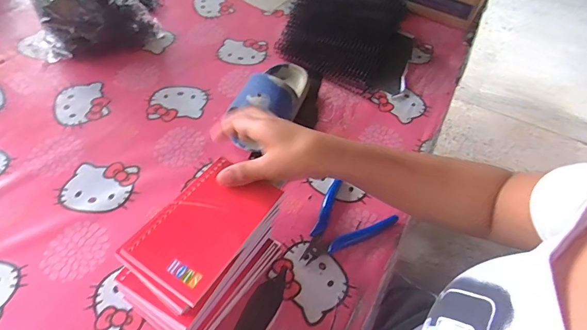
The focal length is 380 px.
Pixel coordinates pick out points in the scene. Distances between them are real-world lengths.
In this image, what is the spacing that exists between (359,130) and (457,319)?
32.9 cm

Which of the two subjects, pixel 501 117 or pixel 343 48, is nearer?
pixel 343 48

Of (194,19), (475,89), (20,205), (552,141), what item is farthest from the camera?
(475,89)

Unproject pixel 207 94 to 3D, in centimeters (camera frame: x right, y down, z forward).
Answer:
(-12.9, -10.5, 56.4)

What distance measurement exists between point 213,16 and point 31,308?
1.780 feet

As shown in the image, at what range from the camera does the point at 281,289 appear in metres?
0.391

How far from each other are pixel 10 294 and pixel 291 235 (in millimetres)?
285

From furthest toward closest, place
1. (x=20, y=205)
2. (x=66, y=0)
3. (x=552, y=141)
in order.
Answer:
(x=552, y=141), (x=66, y=0), (x=20, y=205)

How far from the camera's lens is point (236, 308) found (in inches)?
14.98

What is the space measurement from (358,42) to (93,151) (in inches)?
17.13

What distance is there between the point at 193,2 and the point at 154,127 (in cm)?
33.2

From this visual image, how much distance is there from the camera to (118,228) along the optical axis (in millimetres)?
417

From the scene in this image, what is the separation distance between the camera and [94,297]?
0.373 meters

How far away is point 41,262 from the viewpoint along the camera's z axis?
0.390 metres

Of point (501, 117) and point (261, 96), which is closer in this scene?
point (261, 96)

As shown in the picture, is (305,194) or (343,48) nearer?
(305,194)

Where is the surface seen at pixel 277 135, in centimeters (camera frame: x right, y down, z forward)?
(-1.5, -2.8, 35.9)

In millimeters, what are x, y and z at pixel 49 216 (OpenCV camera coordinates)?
(-272, 57, 421)

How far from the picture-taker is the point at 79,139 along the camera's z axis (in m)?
0.492

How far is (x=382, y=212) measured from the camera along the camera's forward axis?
1.497 feet

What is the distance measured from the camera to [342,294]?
15.43 inches

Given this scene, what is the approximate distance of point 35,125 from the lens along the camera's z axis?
502 millimetres

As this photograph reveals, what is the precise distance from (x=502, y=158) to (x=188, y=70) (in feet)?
5.183
